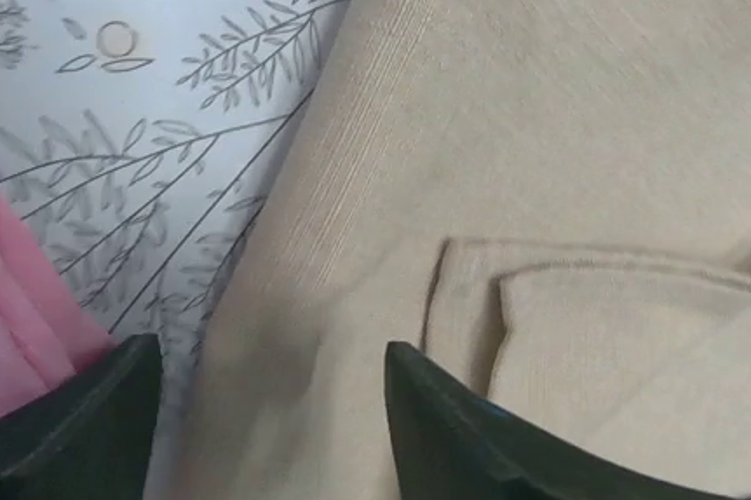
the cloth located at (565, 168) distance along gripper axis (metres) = 0.067
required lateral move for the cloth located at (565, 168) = right
